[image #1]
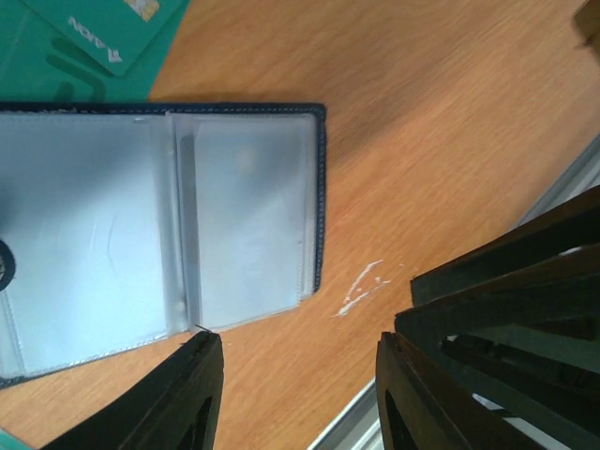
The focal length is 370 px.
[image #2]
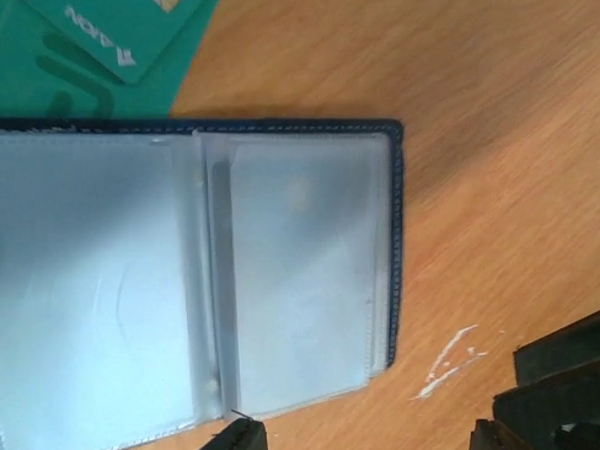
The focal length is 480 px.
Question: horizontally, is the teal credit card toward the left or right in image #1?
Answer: left

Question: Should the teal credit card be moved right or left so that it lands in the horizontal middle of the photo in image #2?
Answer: right

